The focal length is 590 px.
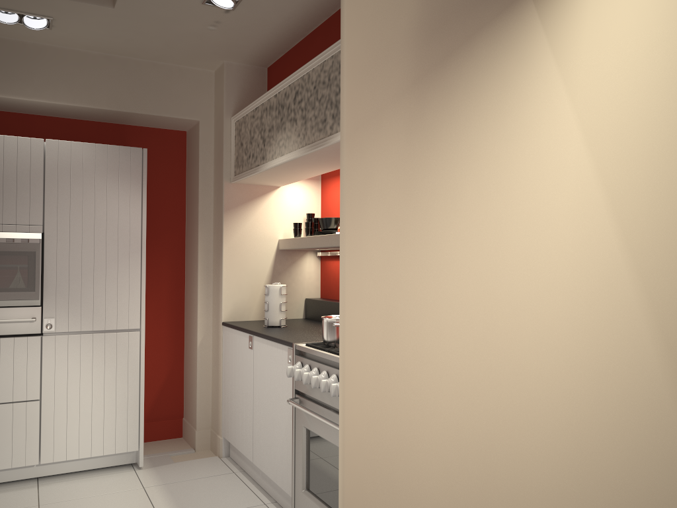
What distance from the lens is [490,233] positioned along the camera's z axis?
0.78ft

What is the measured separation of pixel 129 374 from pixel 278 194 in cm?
173

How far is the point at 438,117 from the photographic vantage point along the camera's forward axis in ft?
0.88

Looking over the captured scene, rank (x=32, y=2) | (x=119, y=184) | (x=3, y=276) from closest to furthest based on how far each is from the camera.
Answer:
(x=32, y=2), (x=3, y=276), (x=119, y=184)

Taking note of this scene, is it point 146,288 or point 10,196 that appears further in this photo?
point 146,288

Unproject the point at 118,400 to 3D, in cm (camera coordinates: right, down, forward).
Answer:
(-152, 104, 405)

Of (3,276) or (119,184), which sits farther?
(119,184)

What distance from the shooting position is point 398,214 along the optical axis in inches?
11.7

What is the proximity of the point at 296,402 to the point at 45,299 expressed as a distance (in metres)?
1.91

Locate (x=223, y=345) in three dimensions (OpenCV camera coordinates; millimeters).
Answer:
(-864, 715, 4415)

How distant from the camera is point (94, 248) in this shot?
4.00 m

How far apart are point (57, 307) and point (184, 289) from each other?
1.25 m

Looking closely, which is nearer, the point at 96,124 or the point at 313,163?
the point at 313,163

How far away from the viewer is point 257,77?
461 cm

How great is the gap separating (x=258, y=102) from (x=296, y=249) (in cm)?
111

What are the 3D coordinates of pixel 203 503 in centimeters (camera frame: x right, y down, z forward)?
(-82, 153, 355)

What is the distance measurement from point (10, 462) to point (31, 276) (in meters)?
1.19

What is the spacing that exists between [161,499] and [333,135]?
2.45 meters

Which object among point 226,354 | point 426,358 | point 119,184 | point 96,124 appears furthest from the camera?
point 96,124

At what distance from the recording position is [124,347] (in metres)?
4.08

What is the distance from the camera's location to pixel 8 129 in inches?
174

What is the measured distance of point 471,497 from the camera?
0.81 feet

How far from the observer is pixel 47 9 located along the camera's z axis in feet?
11.8
